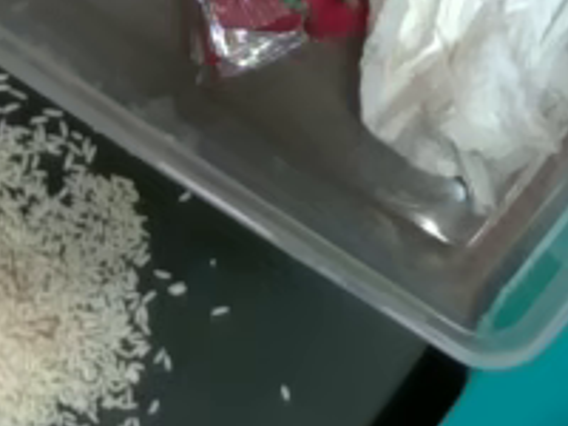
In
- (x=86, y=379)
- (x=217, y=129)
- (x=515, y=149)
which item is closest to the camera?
(x=515, y=149)

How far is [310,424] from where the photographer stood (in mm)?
379

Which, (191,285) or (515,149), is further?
(191,285)

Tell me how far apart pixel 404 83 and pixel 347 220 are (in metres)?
0.060

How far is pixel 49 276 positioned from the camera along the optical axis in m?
0.376

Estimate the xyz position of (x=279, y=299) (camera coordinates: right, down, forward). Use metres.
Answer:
(-0.001, 0.035, 0.371)

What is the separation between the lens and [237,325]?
0.374 metres

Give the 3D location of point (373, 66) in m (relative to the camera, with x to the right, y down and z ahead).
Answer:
(0.031, -0.050, 0.318)

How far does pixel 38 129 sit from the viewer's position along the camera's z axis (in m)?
0.367

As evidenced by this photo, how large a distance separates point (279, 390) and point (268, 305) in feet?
0.118

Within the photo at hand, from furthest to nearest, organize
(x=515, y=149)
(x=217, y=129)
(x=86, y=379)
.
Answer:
(x=86, y=379)
(x=217, y=129)
(x=515, y=149)

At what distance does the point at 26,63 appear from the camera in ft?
0.871

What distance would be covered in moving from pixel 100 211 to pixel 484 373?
0.536 feet

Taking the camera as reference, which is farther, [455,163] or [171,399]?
[171,399]

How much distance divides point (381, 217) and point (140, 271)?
0.096 metres

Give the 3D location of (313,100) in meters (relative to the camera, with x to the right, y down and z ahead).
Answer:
(0.012, -0.042, 0.351)

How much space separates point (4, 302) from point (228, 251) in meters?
0.089

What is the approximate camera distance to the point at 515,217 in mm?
347

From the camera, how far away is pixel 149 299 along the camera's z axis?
0.375 meters

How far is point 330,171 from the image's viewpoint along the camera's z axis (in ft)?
1.170

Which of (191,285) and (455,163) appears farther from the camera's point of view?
(191,285)

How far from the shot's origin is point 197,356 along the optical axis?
378 mm

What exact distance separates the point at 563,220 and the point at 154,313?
6.44 inches
